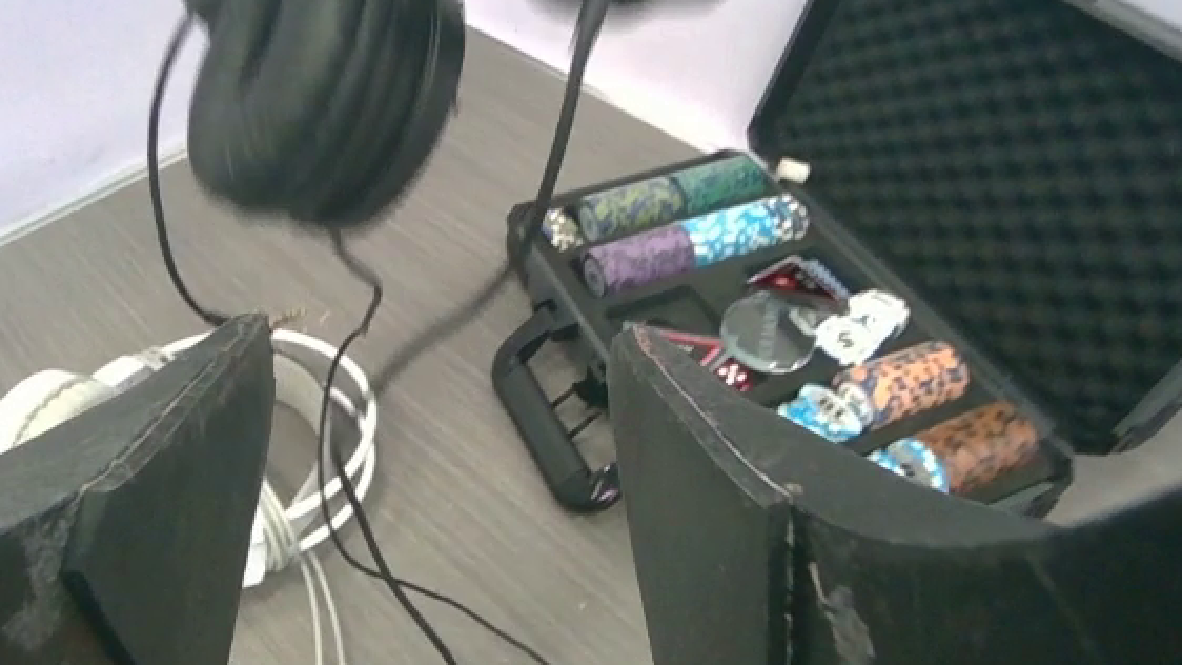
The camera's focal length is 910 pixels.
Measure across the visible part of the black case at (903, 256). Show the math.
Real size ~ 32.9 cm
Endpoints: (755, 116), (1109, 452)
Apparent size = sqrt((1109 - 755)**2 + (452 - 116)**2) = 488 px
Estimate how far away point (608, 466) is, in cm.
53.2
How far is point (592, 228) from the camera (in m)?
0.66
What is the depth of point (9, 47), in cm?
74.4
